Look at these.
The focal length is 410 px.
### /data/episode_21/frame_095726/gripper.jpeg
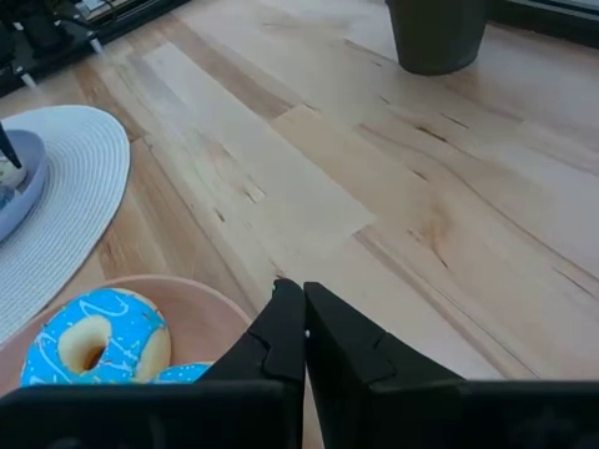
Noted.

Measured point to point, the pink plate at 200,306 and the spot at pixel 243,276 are 3.9 cm apart.
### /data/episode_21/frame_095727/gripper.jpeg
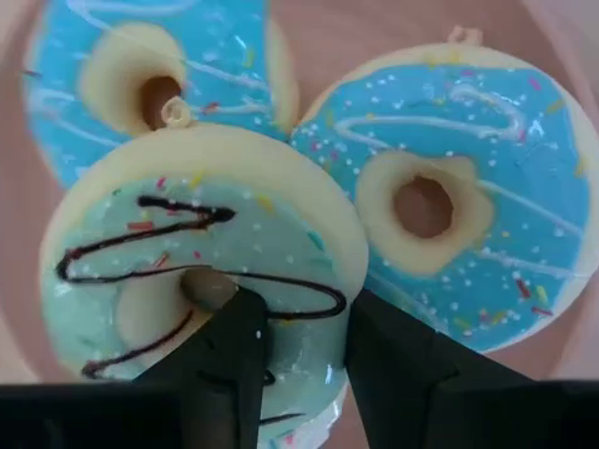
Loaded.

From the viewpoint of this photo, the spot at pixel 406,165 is 10.1 cm away.
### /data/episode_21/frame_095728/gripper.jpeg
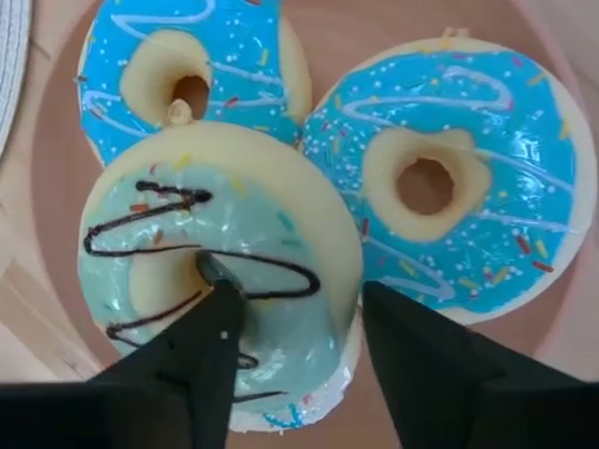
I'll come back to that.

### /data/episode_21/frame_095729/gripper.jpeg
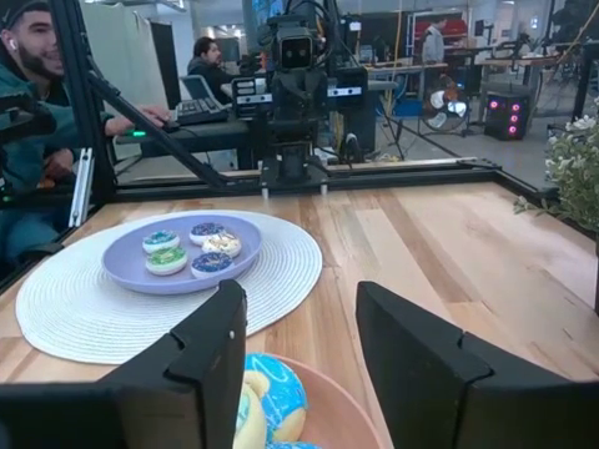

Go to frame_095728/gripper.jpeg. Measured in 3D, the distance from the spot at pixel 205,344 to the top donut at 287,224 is 3.4 cm.
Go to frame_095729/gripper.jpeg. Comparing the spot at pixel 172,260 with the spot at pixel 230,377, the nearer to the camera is the spot at pixel 230,377.
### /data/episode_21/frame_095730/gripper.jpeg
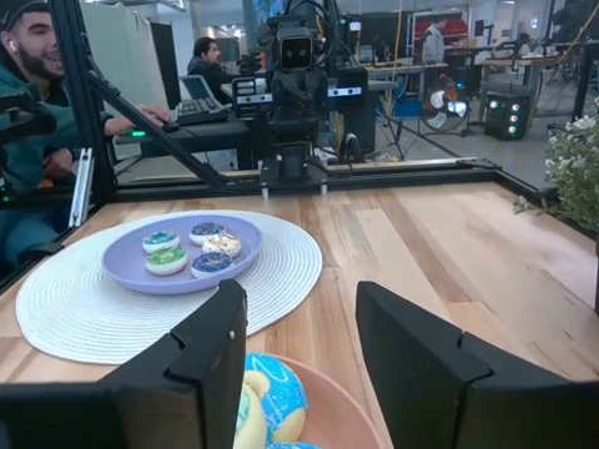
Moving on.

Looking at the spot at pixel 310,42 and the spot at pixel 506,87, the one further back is the spot at pixel 506,87.
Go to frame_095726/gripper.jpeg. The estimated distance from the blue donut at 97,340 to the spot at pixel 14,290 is 13.1 cm.
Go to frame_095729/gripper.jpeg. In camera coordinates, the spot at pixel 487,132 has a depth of 381.4 cm.
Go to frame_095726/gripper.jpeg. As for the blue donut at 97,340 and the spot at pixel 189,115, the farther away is the spot at pixel 189,115.
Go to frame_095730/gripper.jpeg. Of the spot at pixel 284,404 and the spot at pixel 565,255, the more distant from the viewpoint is the spot at pixel 565,255.
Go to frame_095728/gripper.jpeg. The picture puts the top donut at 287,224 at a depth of 9.2 cm.
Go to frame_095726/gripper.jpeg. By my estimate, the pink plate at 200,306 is 22.3 cm from the camera.
